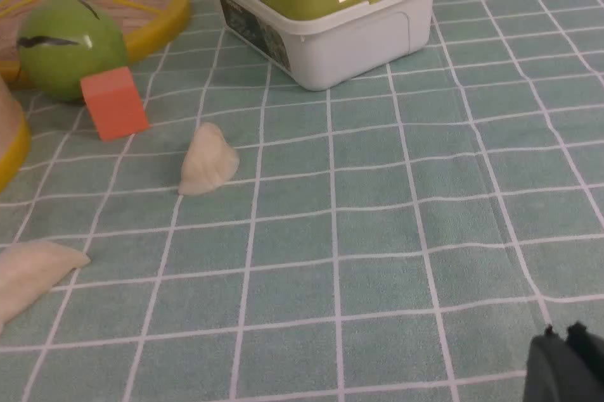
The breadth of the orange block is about 3.5 centimetres.
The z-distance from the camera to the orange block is 39.6 centimetres.
